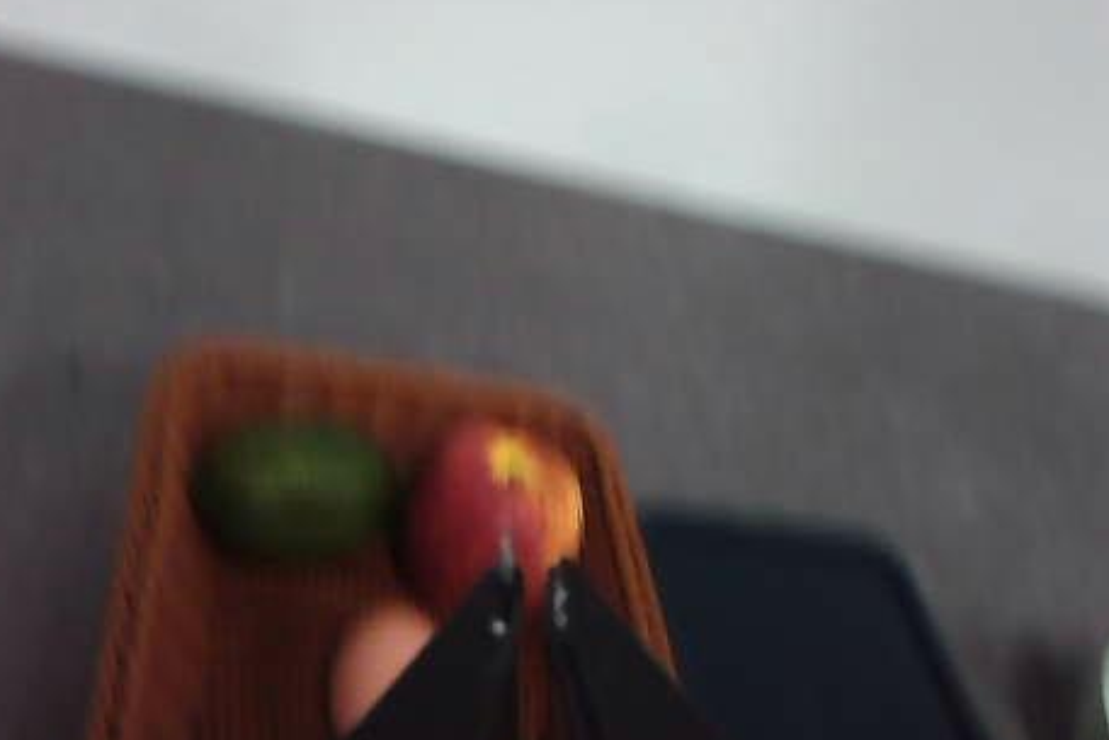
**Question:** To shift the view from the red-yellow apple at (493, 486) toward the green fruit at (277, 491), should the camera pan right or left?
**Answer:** Left.

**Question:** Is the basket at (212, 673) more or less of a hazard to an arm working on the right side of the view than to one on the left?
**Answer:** Less.

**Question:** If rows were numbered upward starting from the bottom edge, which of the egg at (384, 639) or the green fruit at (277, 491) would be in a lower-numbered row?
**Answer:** The egg.

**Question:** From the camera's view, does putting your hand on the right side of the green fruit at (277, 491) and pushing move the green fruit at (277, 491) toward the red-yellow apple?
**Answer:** No.

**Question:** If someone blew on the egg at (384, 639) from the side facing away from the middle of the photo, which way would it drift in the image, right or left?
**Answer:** Right.

